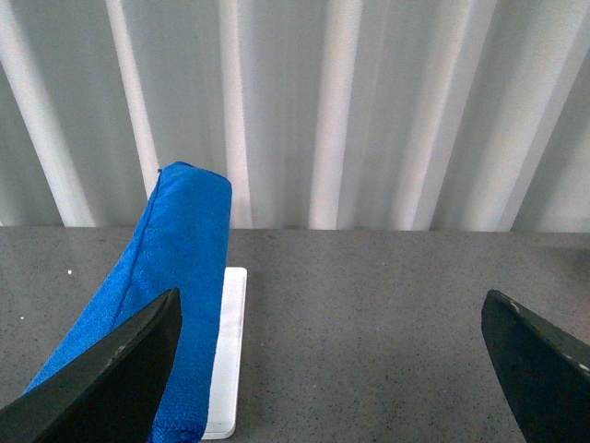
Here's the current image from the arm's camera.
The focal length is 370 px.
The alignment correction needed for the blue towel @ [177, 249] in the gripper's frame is 103 millimeters left and 94 millimeters down.
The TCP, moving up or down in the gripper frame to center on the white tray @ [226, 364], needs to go 269 millimeters down.
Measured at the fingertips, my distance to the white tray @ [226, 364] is 348 millimeters.
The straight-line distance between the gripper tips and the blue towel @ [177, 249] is 219 millimeters.
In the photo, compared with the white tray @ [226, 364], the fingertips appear higher.
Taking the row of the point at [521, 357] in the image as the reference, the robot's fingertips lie above it.
